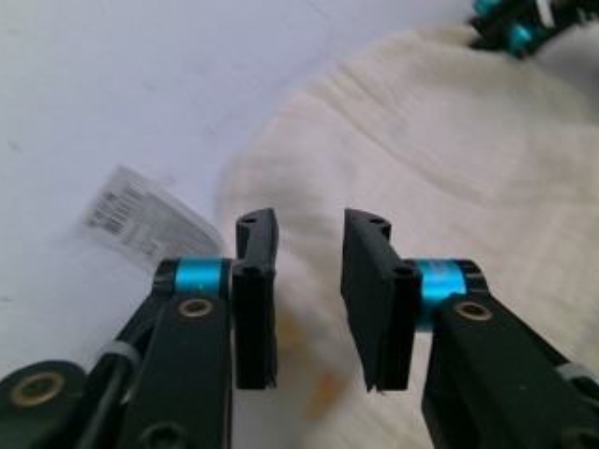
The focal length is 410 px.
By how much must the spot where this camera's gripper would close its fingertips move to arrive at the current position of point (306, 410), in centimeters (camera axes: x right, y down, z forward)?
(0.1, 5.6, 2.5)

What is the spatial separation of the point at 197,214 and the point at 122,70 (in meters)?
0.088

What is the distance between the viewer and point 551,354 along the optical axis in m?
0.067

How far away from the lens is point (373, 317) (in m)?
0.085

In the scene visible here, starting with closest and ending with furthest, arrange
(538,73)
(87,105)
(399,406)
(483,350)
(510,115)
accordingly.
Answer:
(483,350)
(399,406)
(87,105)
(510,115)
(538,73)

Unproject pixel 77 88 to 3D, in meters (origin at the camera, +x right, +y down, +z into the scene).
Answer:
(-0.102, -0.062, 0.179)

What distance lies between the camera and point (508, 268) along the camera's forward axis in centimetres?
18.4

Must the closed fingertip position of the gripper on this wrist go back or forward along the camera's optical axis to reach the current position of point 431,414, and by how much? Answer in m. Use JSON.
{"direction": "back", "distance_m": 0.041}

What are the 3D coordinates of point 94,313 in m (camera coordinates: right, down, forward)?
(-0.071, 0.031, 0.135)

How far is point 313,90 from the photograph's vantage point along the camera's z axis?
21.5cm

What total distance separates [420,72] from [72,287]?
8.30 inches

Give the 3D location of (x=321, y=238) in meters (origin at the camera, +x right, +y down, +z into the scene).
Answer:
(0.008, 0.006, 0.165)

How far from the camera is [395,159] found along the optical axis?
0.676ft

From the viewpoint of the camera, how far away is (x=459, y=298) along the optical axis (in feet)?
0.254

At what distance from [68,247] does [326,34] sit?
0.190 m

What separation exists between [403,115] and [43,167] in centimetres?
17.5

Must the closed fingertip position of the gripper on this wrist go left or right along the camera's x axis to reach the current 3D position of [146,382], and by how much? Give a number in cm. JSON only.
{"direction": "left", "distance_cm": 2.1}

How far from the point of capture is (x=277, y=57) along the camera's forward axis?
0.739ft

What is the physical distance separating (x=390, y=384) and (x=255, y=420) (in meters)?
0.069

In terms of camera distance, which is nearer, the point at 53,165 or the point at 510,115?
the point at 53,165

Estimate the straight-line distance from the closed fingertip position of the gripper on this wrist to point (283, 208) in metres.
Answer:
0.061

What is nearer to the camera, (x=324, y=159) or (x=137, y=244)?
(x=137, y=244)

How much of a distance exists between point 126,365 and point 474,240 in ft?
0.557

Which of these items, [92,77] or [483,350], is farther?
[92,77]

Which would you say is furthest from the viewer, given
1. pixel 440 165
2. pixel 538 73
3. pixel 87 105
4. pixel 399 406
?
pixel 538 73

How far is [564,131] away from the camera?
23.9 cm

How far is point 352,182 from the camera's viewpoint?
0.621 feet
